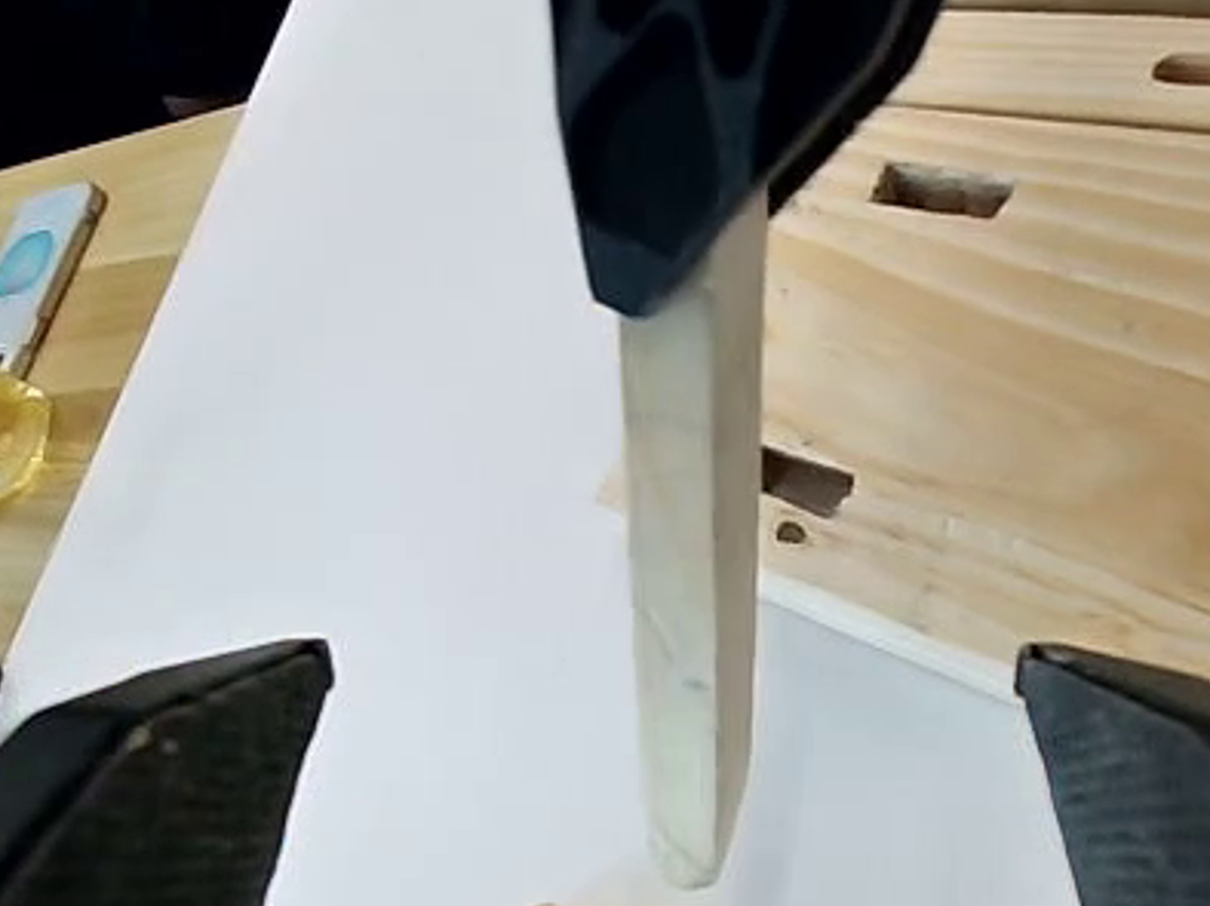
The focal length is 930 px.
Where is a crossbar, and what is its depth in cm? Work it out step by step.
Pixel: (689, 572)
Edges: (629, 539), (758, 542)
Apparent size = sqrt((758 - 629)^2 + (542 - 539)^2) = 129 px
True size ≈ 1.6 cm
Distance = focal length * true size / apparent size = 930 * 1.6 / 129 = 11.5 cm
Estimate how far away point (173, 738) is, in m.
0.067
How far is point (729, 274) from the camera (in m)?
0.090
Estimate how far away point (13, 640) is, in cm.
43.5
